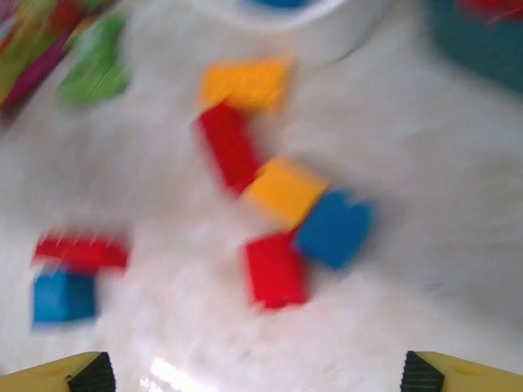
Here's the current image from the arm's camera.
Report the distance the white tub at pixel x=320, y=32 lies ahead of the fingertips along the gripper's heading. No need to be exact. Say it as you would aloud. nineteen centimetres
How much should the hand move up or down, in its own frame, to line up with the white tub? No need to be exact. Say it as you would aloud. up eight centimetres
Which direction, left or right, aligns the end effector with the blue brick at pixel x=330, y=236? right
